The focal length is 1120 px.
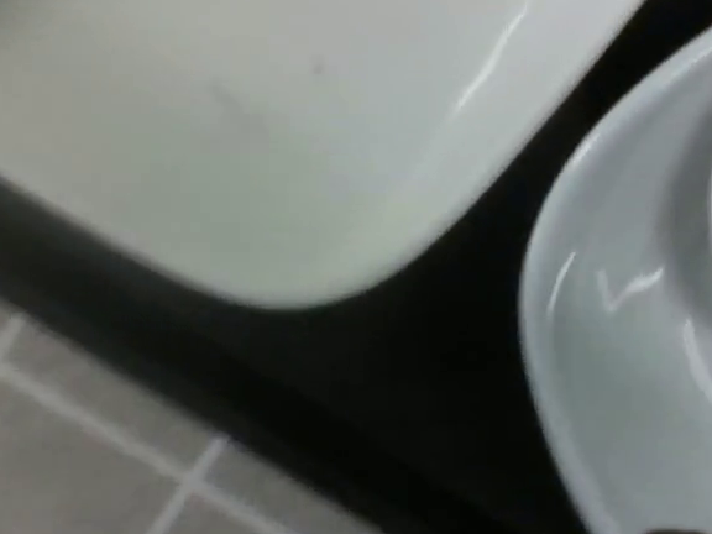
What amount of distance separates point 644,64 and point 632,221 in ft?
0.088

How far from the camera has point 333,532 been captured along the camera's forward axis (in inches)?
9.52

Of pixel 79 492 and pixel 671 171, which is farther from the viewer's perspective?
pixel 79 492

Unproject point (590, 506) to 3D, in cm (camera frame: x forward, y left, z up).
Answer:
(20.3, -4.3, -4.4)

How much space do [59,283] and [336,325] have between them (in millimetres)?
54

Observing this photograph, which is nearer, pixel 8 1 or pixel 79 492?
pixel 8 1

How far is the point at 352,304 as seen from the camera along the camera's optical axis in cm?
21.6

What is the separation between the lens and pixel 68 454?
24.4cm

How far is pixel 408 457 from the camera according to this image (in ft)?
0.746

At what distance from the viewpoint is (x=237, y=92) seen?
0.202 meters

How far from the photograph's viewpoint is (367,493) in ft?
0.752

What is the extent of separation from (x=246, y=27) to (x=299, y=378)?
0.227 feet

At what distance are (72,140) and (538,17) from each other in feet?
0.278

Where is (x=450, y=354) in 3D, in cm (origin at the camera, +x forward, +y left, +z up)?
(21.9, -1.9, -1.7)

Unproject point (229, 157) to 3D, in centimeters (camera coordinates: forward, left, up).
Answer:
(20.3, 2.3, 1.9)

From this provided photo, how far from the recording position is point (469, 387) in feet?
0.725

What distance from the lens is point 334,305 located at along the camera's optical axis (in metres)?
0.217

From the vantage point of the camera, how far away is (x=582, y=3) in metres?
0.187

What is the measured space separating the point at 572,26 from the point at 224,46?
0.061 m

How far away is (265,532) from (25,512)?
5.3 centimetres
